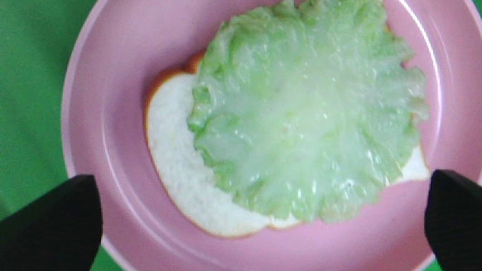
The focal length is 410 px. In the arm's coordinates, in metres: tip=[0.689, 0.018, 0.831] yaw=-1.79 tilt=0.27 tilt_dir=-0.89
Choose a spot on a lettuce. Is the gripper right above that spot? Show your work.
Lettuce: pixel (306, 104)
Where the gripper would land: (233, 137)
Offset right in the picture ≈ 0.034 m
Offset up in the picture ≈ 0.016 m
Picture right, in the arm's axes = (cos(yaw), sin(yaw)) = (cos(-1.79), sin(-1.79)) = (-0.217, -0.976)
Picture up, in the arm's axes = (-sin(yaw), cos(yaw)) = (0.976, -0.217)
Move = offset right × picture right + offset up × picture up = 0.034 × (-0.217, -0.976) + 0.016 × (0.976, -0.217) = (0.008, -0.037) m
Target = tip + move = (0.689, 0.018) + (0.008, -0.037) = (0.697, -0.019) m
Length of the move = √(0.008² + (-0.037)²) = 0.038 m
Lined up (within 0.02 m)? 0.038 ≥ 0.02, so no
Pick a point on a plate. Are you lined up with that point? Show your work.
Plate: pixel (124, 37)
Where the gripper would land: (233, 137)
Offset right in the picture ≈ -0.049 m
Offset up in the picture ≈ 0.045 m
Picture right, in the arm's axes = (cos(yaw), sin(yaw)) = (cos(-1.79), sin(-1.79)) = (-0.217, -0.976)
Picture up, in the arm's axes = (-sin(yaw), cos(yaw)) = (0.976, -0.217)
Move = offset right × picture right + offset up × picture up = -0.049 × (-0.217, -0.976) + 0.045 × (0.976, -0.217) = (0.055, 0.038) m
Target = tip + move = (0.689, 0.018) + (0.055, 0.038) = (0.744, 0.056) m
Length of the move = √(0.055² + 0.038²) = 0.067 m
Lined up (within 0.02 m)? 0.067 ≥ 0.02, so no
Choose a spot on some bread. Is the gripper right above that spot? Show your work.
Bread: pixel (182, 165)
Where the gripper would land: (233, 137)
Offset right in the picture ≈ -0.023 m
Offset up in the picture ≈ -0.014 m
Picture right, in the arm's axes = (cos(yaw), sin(yaw)) = (cos(-1.79), sin(-1.79)) = (-0.217, -0.976)
Picture up, in the arm's axes = (-sin(yaw), cos(yaw)) = (0.976, -0.217)
Move = offset right × picture right + offset up × picture up = -0.023 × (-0.217, -0.976) + (-0.014) × (0.976, -0.217) = (-0.009, 0.025) m
Target = tip + move = (0.689, 0.018) + (-0.009, 0.025) = (0.680, 0.043) m
Length of the move = √((-0.009)² + 0.025²) = 0.027 m
Lined up (within 0.02 m)? 0.027 ≥ 0.02, so no
